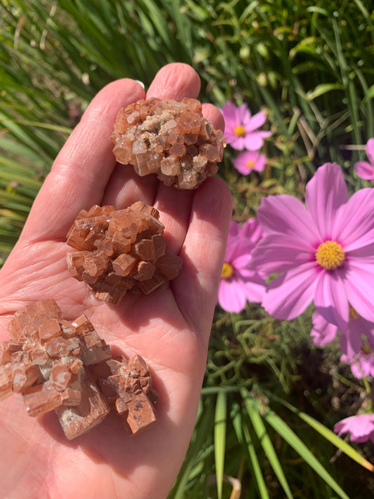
(1) Need the farther of the pink cosmos flower seen at <238, 269> and the pink flower petal seen at <325, 197> from the camera.
Solution: The pink cosmos flower.
(2) How big is the pink flower petal seen at <325, 197> along its longest side? A rough figure will do. Write numbers in words.
Solution: Four centimetres.
(3) Jaw opening for the pink flower petal seen at <325, 197>? A rough figure will do. Write numbers in words.
Solution: Two centimetres.
